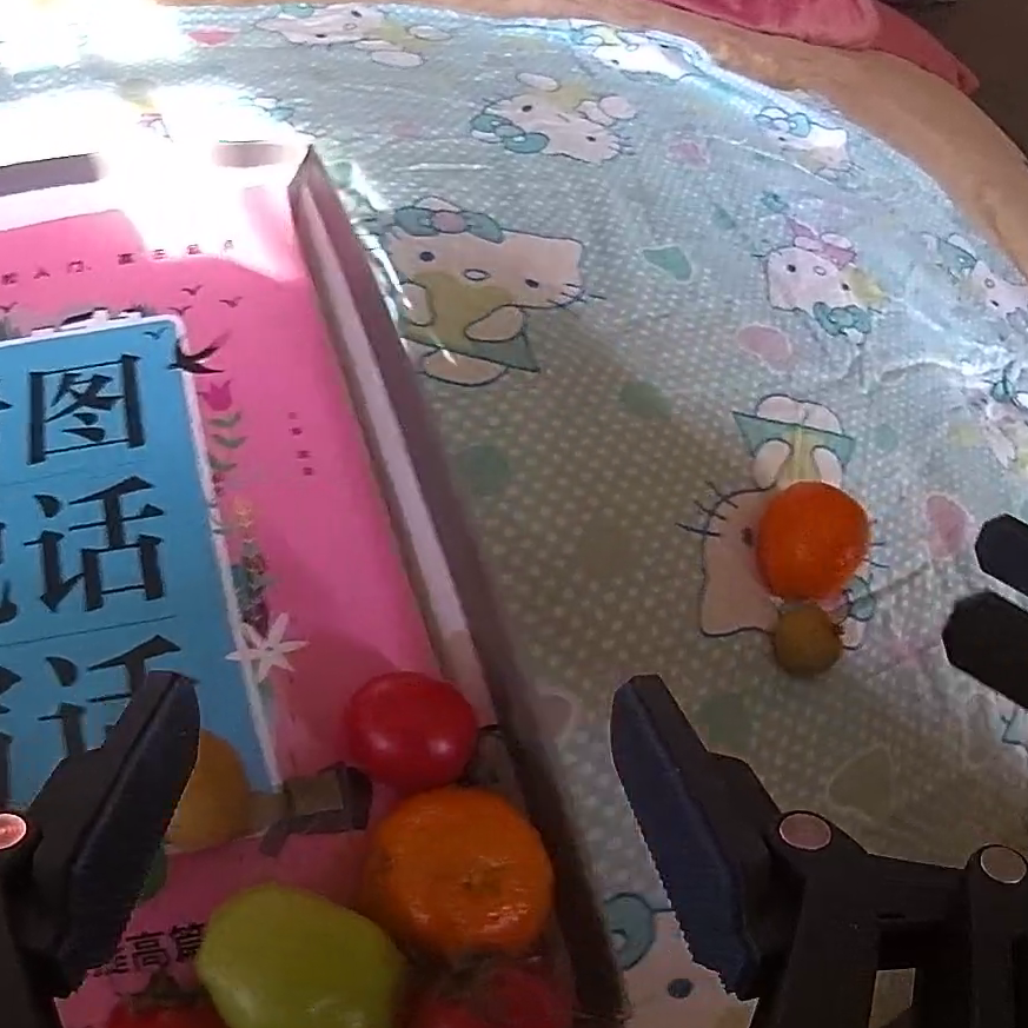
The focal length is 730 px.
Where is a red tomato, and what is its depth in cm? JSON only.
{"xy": [410, 731], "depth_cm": 15.1}
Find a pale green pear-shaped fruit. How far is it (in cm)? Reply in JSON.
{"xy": [302, 985], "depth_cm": 10.8}
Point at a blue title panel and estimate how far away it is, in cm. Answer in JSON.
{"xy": [37, 514], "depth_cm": 18.0}
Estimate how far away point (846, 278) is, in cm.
34.7
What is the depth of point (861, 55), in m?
0.804
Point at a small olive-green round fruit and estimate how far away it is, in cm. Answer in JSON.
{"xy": [809, 638], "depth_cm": 20.3}
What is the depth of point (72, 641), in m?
0.165
